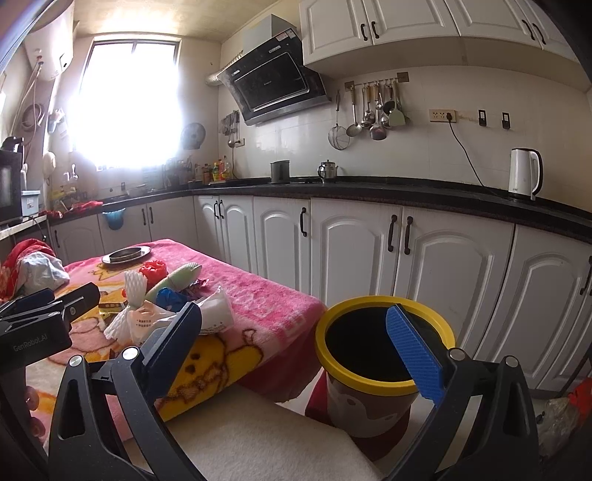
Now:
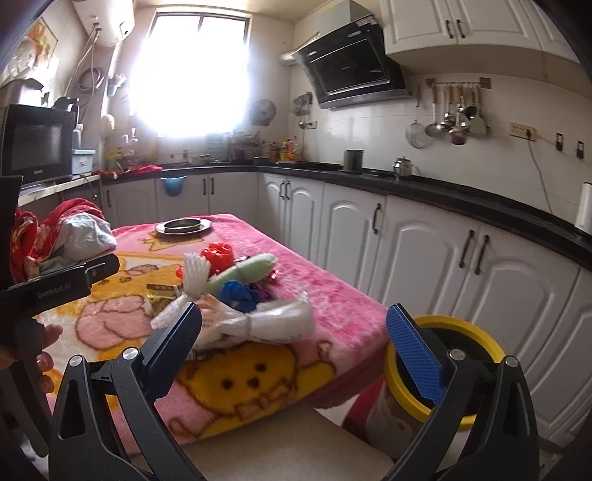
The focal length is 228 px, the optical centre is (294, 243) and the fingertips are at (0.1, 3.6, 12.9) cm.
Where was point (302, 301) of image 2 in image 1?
[217, 293]
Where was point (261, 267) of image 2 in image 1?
[186, 273]
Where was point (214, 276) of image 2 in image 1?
[151, 288]
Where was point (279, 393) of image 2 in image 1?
[213, 375]
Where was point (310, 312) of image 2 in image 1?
[226, 302]
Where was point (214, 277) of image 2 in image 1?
[151, 289]
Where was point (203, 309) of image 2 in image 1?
[142, 312]
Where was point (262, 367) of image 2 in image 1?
[196, 355]
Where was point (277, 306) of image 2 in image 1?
[200, 301]
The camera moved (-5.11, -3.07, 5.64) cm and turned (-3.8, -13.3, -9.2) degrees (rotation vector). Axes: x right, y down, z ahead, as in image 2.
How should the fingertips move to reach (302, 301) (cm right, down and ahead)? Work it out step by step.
Same point in image 1: (217, 293)
Lens distortion: too large to triangulate
Depth by eye ≈ 25.0 cm
Right of the camera ≈ 0.9 cm
Down from the camera ≈ 6.6 cm
From the fingertips = (right, down, depth) − fingertips = (0.9, 6.6, 25.0) − (0.1, 3.6, 12.9) = (0.8, 3.0, 12.1) cm
Between the fingers? no
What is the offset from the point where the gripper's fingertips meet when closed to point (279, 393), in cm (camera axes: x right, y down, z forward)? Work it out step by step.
Same point in image 1: (213, 375)
Lens distortion: too large to triangulate
Depth by eye ≈ 21.1 cm
Right of the camera ≈ -1.6 cm
Down from the camera ≈ 16.6 cm
From the fingertips = (right, down, depth) − fingertips = (-1.6, 16.6, 21.1) − (0.1, 3.6, 12.9) = (-1.7, 13.0, 8.2) cm
Between the fingers? no
